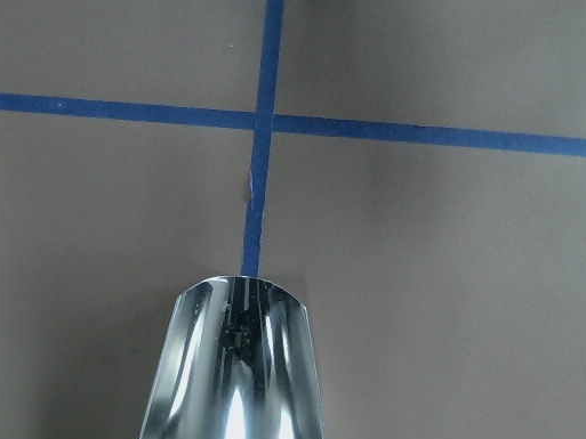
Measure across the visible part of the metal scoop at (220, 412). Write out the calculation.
Physical span ≈ 9.3 cm
Edges: (146, 412), (320, 412)
Span in the image = 320 − 146 = 174 px
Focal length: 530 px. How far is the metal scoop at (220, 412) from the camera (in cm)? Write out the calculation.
Depth = focal length × physical span ÷ span in the image = 530 × 9.3 ÷ 174 = 28.3 cm
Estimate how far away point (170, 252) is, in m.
0.304
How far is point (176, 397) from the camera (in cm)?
28.1
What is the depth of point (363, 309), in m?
0.301
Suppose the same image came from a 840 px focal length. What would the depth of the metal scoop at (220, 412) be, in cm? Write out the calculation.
Depth = focal length × physical span ÷ span in the image = 840 × 9.3 ÷ 174 = 44.9 cm
